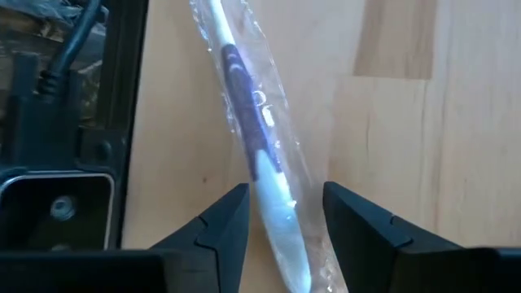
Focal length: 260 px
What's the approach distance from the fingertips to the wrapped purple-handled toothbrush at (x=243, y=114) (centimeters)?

1.1 cm.

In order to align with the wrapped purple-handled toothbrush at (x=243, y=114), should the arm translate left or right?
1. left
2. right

1.

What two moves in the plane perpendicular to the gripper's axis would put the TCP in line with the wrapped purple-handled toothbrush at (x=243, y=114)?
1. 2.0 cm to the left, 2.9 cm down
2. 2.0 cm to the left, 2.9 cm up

2.

